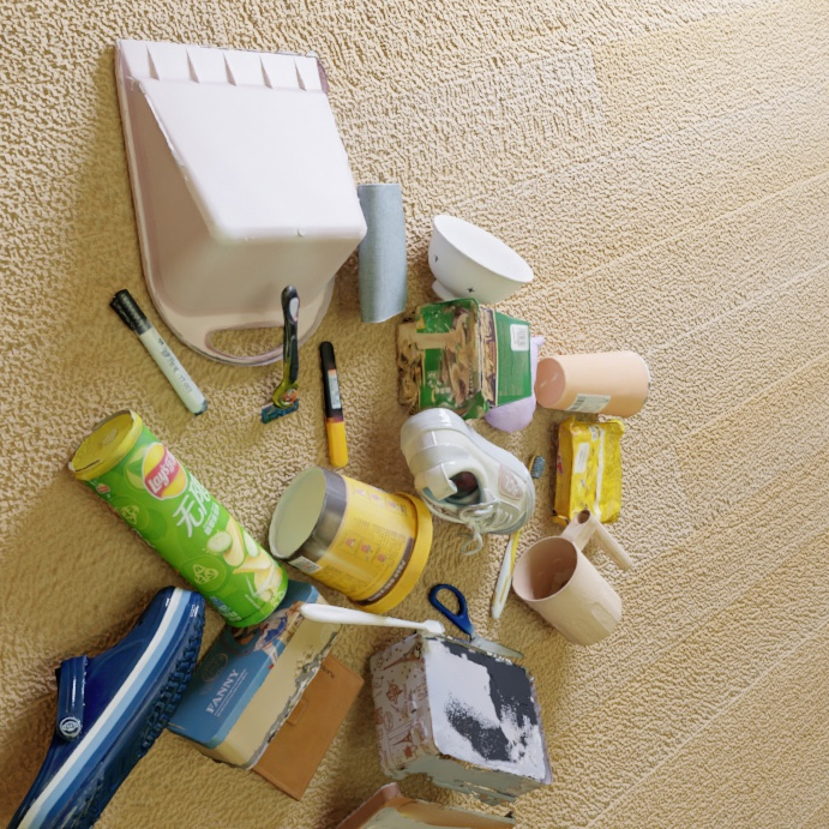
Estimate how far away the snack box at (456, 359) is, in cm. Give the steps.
Opposite edges: (396, 358), (533, 358)
Real size across the line of sight ~ 13.9 cm
Apparent size = 533 - 396 = 137 px
Focal length ~ 1100 px
Depth = focal length * real size / apparent size = 1100 * 13.9 / 137 = 111.6 cm
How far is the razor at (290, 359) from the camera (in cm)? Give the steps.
Opposite edges: (293, 285), (270, 422)
Real size across the line of sight ~ 12.6 cm
Apparent size = sqrt((293 - 270)**2 + (422 - 285)**2) = 139 px
Depth = focal length * real size / apparent size = 1100 * 12.6 / 139 = 99.7 cm
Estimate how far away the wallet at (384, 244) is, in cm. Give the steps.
Opposite edges: (381, 183), (382, 321)
Real size across the line of sight ~ 13.5 cm
Apparent size = sqrt((382 - 381)**2 + (321 - 183)**2) = 138 px
Depth = focal length * real size / apparent size = 1100 * 13.5 / 138 = 107.6 cm
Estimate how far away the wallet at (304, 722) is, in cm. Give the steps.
Opposite edges: (350, 668), (274, 786)
Real size across the line of sight ~ 13.3 cm
Apparent size = sqrt((350 - 274)**2 + (786 - 668)**2) = 140 px
Depth = focal length * real size / apparent size = 1100 * 13.3 / 140 = 104.5 cm
